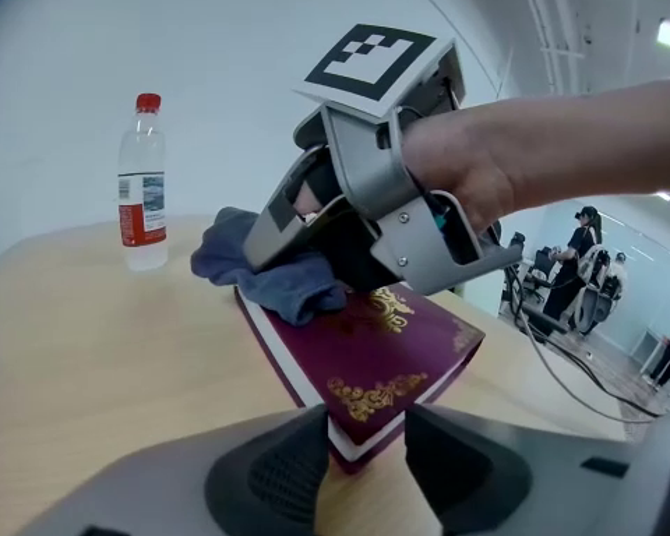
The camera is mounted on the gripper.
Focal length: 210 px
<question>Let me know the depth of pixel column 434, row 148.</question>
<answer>11.0 cm</answer>
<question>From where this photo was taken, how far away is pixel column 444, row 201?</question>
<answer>11.4 cm</answer>
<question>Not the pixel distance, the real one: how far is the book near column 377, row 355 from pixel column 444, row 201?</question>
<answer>10.2 cm</answer>
